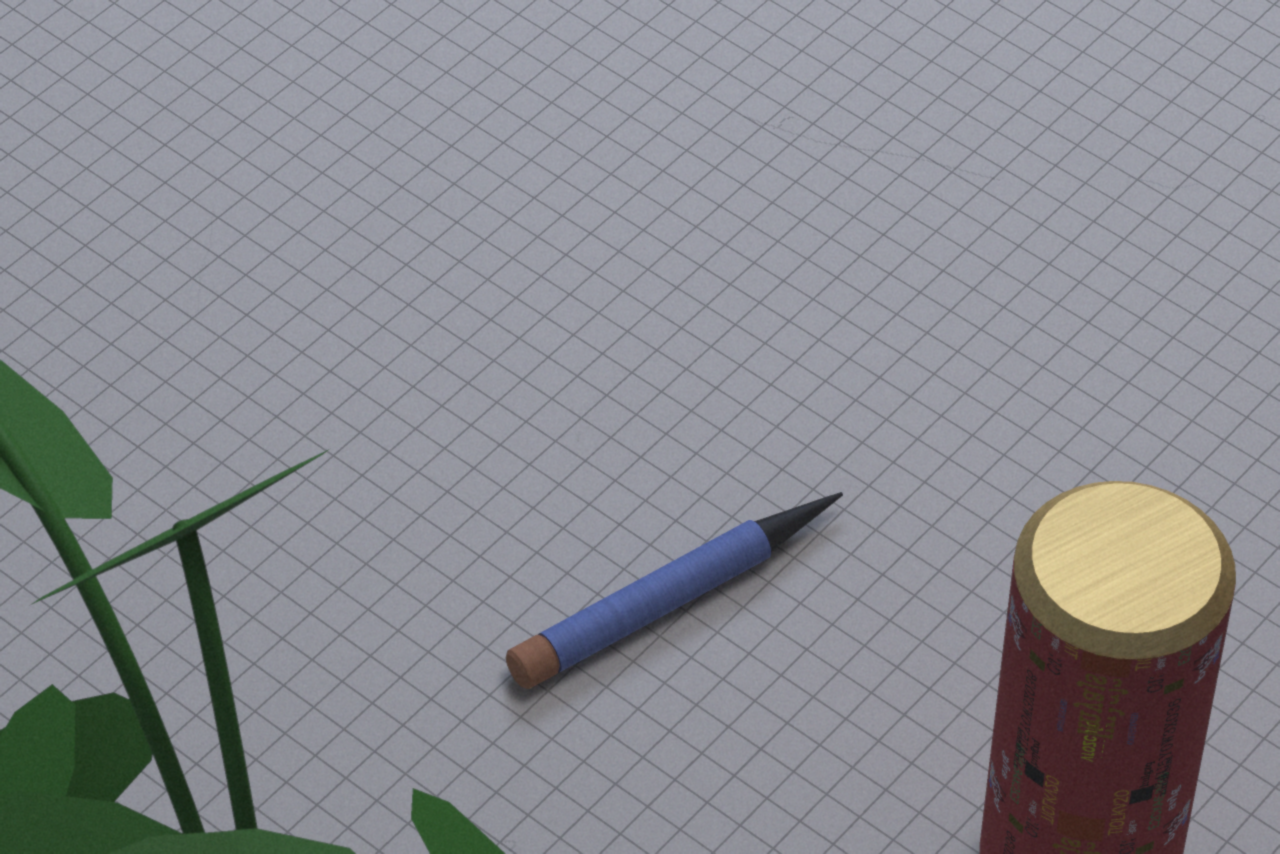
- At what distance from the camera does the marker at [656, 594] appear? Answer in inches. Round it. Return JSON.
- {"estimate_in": 41}
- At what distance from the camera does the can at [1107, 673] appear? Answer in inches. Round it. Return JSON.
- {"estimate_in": 35}
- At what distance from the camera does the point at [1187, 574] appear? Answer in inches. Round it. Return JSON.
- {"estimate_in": 35}
